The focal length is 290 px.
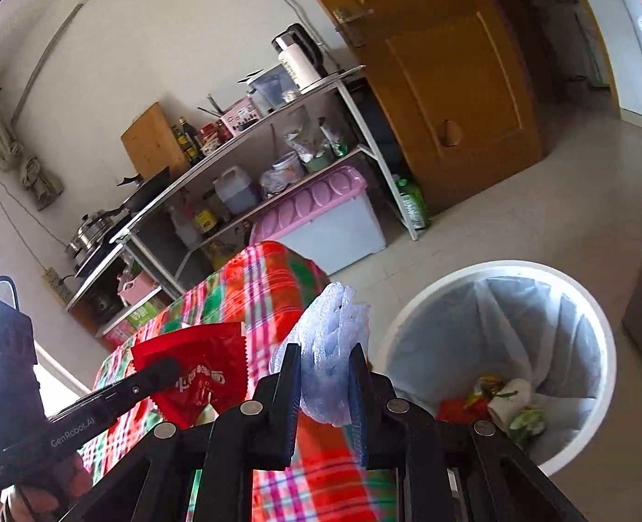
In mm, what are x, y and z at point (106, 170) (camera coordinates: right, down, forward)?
(-1221, -547, 1227)

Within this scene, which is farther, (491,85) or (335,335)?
(491,85)

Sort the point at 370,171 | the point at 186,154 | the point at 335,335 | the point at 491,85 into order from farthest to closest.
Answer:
the point at 370,171, the point at 186,154, the point at 491,85, the point at 335,335

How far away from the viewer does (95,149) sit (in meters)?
1.156

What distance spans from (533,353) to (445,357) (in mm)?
133

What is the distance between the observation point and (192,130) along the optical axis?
1.187 meters

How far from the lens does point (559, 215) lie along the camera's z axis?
32.18 inches

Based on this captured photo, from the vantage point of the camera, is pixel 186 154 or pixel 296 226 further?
pixel 186 154

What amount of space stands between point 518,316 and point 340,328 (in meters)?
0.300

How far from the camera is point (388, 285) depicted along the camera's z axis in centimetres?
104.3

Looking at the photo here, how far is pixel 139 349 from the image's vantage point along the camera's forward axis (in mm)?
157

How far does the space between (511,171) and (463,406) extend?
4.197 ft

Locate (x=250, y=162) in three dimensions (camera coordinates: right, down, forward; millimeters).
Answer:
(-351, -497, 1339)

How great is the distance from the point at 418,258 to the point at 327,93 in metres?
0.881

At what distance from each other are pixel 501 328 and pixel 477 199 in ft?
3.417

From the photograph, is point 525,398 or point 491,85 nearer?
point 525,398

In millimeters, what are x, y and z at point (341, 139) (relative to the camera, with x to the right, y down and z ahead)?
(93, -549, 1200)

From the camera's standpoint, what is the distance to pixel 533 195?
96.8 centimetres

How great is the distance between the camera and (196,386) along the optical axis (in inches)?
6.51

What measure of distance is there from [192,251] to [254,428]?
1.492 metres

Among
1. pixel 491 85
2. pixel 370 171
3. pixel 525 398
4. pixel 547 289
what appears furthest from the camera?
pixel 370 171

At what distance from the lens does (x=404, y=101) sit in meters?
0.959

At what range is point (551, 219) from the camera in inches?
32.56
